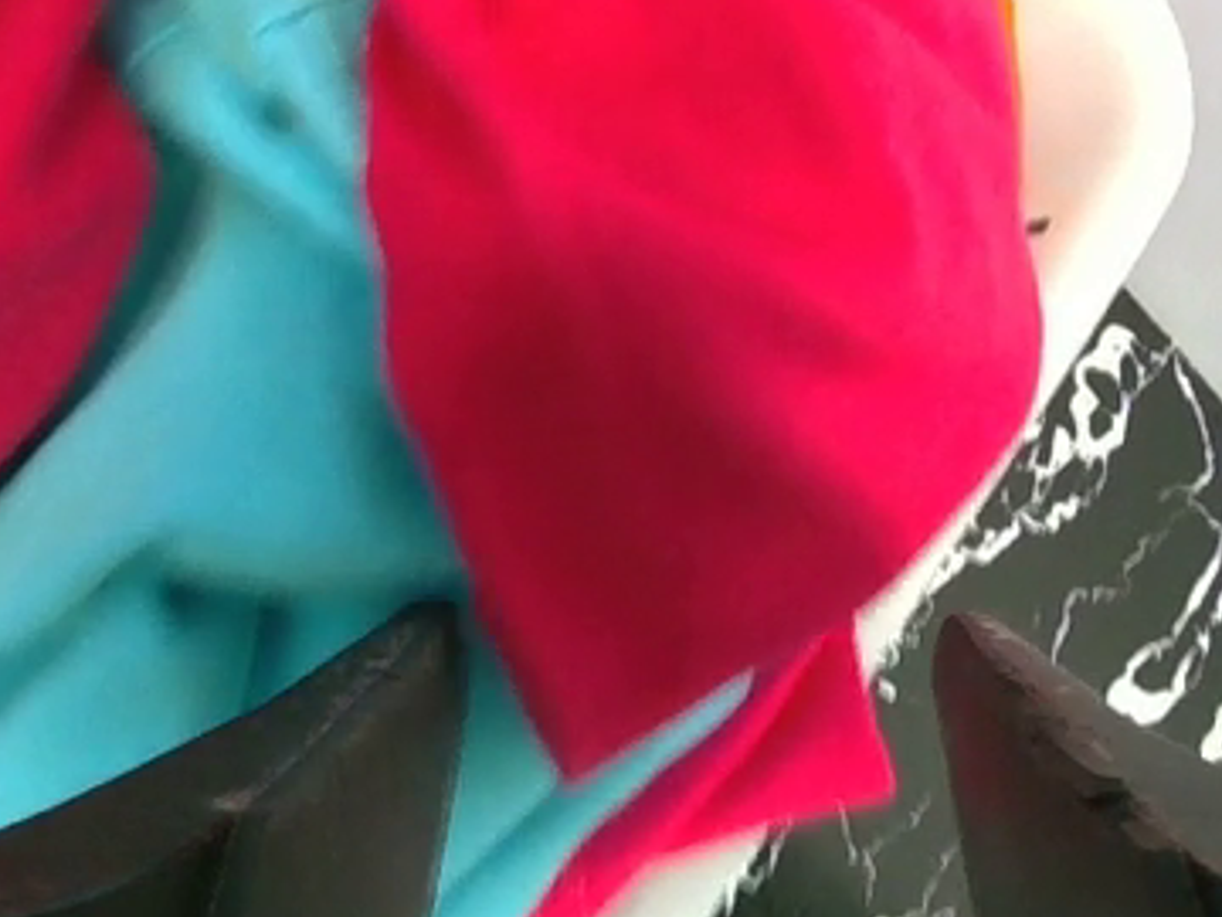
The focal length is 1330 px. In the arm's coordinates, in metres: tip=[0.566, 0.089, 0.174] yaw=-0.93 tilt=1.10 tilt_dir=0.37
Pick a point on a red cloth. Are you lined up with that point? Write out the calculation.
Red cloth: at (694, 96)
Spot straight below the gripper: (701, 656)
Offset right in the picture ≈ -0.016 m
Offset up in the picture ≈ 0.052 m
Picture right, in the arm's axes = (cos(yaw), sin(yaw)) = (cos(-0.93), sin(-0.93)) = (0.598, -0.802)
Picture up, in the arm's axes = (-sin(yaw), cos(yaw)) = (0.802, 0.598)
Move = offset right × picture right + offset up × picture up = -0.016 × (0.598, -0.802) + 0.052 × (0.802, 0.598) = (0.032, 0.044) m
Target = tip + move = (0.566, 0.089) + (0.032, 0.044) = (0.598, 0.133) m
Length of the move = √(0.032² + 0.044²) = 0.054 m
Lined up (within 0.02 m)? 0.054 ≥ 0.02, so no
